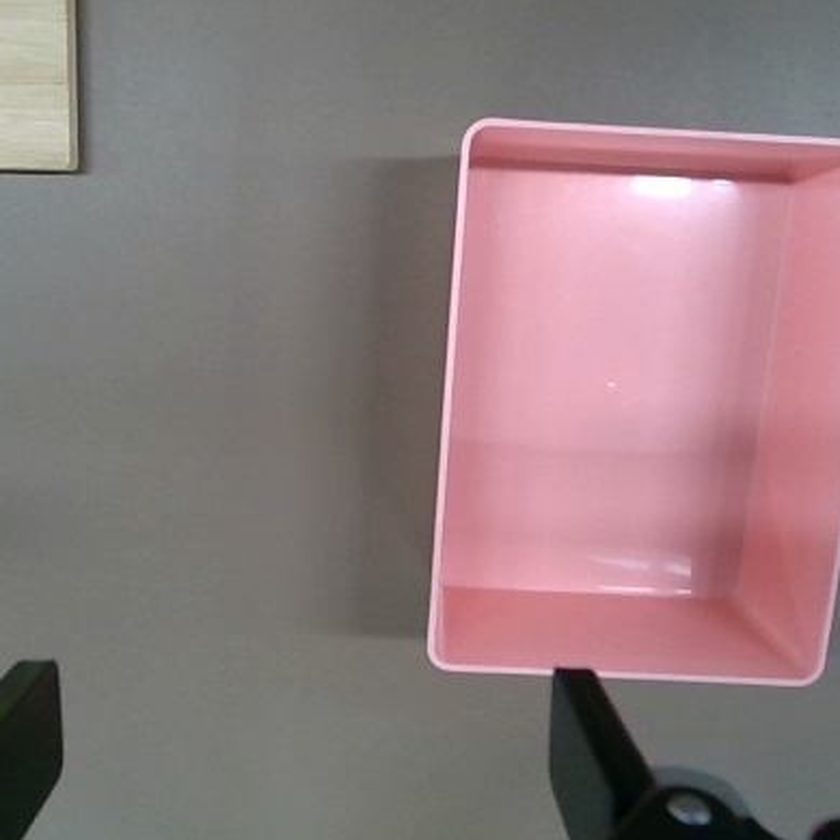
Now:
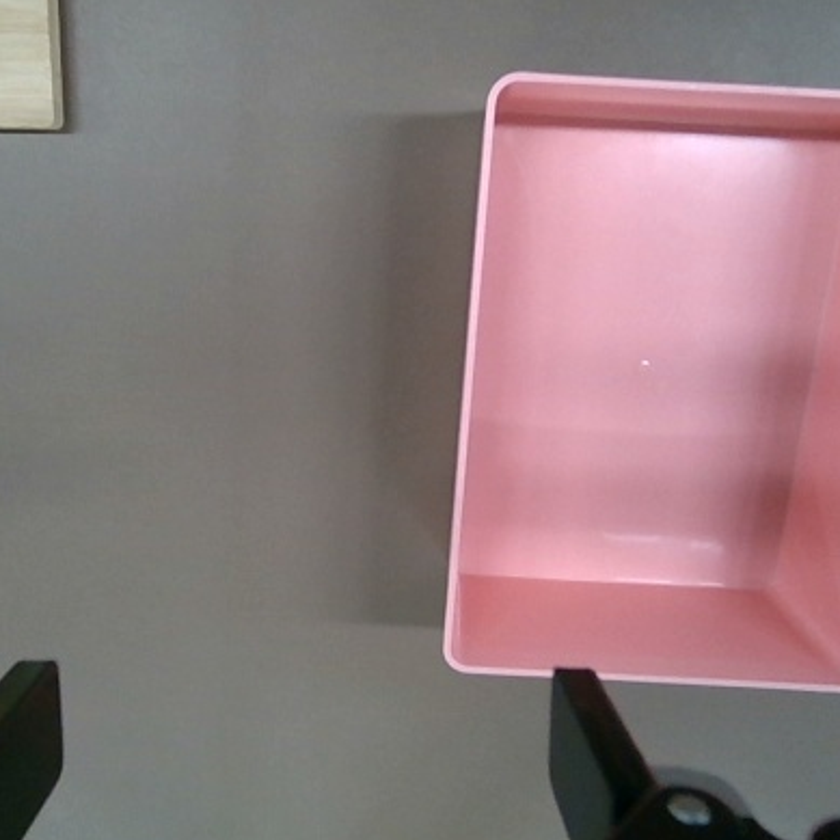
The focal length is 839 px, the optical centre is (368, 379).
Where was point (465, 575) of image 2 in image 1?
[447, 585]
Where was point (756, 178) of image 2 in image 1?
[706, 216]
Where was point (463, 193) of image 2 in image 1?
[442, 229]
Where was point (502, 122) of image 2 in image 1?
[475, 164]
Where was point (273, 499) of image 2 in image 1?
[266, 515]
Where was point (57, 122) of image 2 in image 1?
[72, 163]
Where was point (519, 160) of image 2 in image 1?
[492, 200]
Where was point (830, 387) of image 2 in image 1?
[780, 406]
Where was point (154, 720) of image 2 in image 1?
[149, 733]
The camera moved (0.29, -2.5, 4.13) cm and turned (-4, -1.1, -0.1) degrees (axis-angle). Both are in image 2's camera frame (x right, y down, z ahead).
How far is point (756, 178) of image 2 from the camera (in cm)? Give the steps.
Match in image 1: (706, 216)
Lens distortion: small
Without the rotation = (706, 216) rotated by (4, 1.1, 0.1) degrees = (731, 153)
Shift in x = 731 - 756 = -25 px
Pixels from centre = 731 - 368 = 363 px
Depth = (focal length * move right - pixels from centre * move ahead) / shift = (839 * 0.29 - 363 * 4.13) / (-25) = (243.31 - 1499.19) / (-25) = -1255.88 / (-25) = 50.2 cm
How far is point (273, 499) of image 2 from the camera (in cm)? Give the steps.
Match in image 1: (266, 515)
Lens distortion: small
Without the rotation = (266, 515) rotated by (4, 1.1, 0.1) degrees = (283, 455)
Shift in y = 455 - 499 = -44 px
Pixels from centre = 455 - 379 = 76 px
Depth = (focal length * move down - pixels from centre * move ahead) / shift = (839 * (-2.5) - 76 * 4.13) / (-44) = (-2097.5 - 313.88) / (-44) = -2411.38 / (-44) = 54.8 cm
